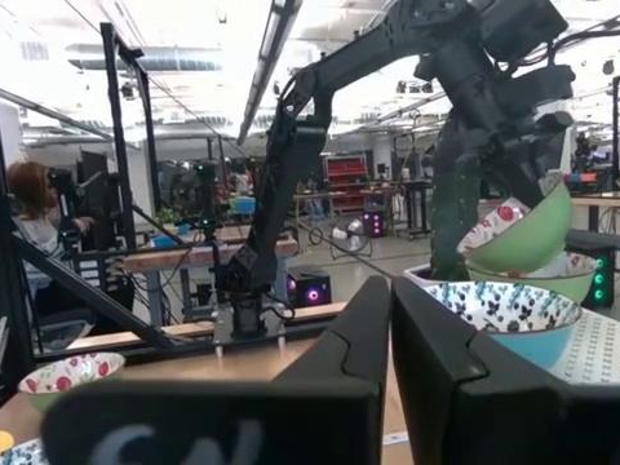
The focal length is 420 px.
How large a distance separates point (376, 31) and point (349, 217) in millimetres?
4411

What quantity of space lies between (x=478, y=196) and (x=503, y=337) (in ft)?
1.160

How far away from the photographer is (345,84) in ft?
1.818

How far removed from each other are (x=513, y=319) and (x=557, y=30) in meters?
0.291

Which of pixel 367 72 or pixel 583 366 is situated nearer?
pixel 583 366

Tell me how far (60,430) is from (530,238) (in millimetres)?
427

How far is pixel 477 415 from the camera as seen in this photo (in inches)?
2.00

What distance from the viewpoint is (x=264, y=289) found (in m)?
0.762

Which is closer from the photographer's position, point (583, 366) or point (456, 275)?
point (583, 366)

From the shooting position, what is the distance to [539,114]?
41.4cm

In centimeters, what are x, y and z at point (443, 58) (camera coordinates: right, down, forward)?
(14.3, -18.6, 43.6)

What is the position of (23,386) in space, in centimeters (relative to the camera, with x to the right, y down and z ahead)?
(-40.5, 22.0, 63.4)

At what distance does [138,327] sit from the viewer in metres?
0.827

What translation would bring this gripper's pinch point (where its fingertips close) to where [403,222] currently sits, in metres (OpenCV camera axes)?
(1.085, -0.133, 4.763)

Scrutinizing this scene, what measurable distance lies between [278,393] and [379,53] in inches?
20.27

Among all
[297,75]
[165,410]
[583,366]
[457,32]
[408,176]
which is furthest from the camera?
[408,176]

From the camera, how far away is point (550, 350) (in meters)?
0.255

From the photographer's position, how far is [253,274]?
72.1 cm

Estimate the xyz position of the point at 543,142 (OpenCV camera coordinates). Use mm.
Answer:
(243, -94, 416)

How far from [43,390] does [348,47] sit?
0.650 meters

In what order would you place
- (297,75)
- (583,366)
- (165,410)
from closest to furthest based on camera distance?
(165,410)
(583,366)
(297,75)

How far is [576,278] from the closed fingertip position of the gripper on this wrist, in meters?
0.315

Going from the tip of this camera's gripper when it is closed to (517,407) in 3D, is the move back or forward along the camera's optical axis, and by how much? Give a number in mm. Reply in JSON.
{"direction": "back", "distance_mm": 67}

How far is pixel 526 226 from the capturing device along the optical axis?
39.3 centimetres

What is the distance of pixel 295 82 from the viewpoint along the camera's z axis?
0.586 m

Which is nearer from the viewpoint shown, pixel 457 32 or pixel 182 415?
pixel 182 415

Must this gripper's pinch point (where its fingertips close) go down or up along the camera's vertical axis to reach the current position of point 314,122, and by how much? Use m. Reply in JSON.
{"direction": "up", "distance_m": 0.175}
